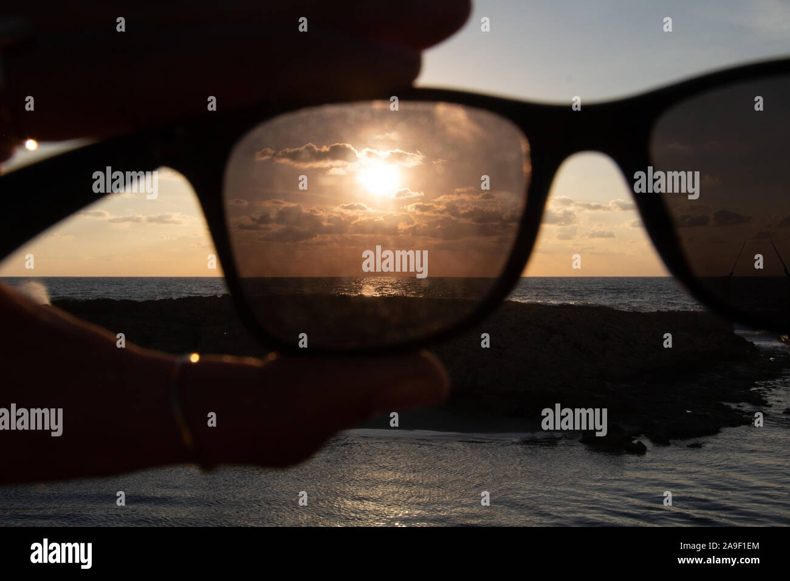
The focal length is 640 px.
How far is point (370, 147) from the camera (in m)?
0.104
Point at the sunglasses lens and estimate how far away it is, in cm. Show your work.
Pixel: (372, 220)
Endpoints: (234, 255), (526, 177)
Apparent span = sqrt((526 - 234)^2 + (255 - 177)^2) = 302 px
Physical span: about 5.1 cm
Distance from the camera = focal length * physical span / apparent span = 640 * 5.1 / 302 = 10.8 cm
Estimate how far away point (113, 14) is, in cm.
8.0
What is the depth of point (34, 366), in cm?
8.2
